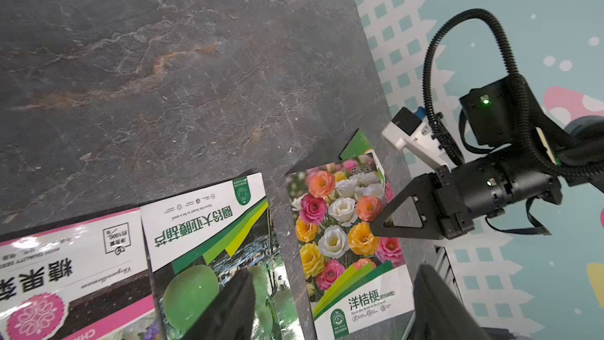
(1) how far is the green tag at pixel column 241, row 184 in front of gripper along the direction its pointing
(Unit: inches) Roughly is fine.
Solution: The green tag at pixel column 241, row 184: 7 inches.
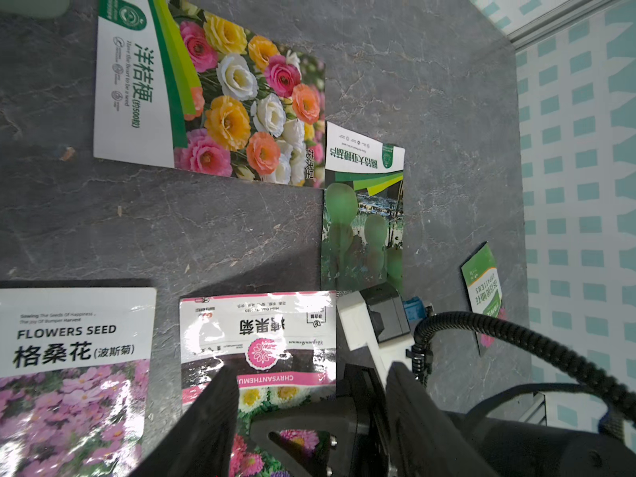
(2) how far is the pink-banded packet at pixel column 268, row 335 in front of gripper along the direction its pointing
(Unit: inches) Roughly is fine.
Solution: The pink-banded packet at pixel column 268, row 335: 3 inches.
